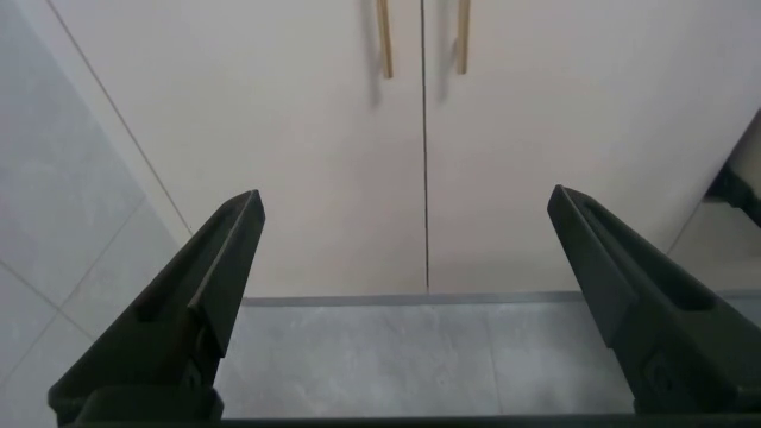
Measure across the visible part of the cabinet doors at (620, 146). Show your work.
Physical span ≈ 40.5 cm
Edges: (428, 146), (733, 146)
Span in pixels = 733 − 428 = 305 px
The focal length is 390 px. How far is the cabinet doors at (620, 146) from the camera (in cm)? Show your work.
Depth = focal length × physical span / span in pixels = 390 × 40.5 / 305 = 51.8 cm
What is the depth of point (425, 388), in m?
0.78
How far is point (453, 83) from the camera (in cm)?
46.6
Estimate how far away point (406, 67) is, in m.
0.45
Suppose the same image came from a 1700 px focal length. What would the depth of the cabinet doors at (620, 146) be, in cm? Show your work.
Depth = focal length × physical span / span in pixels = 1700 × 40.5 / 305 = 225.7 cm
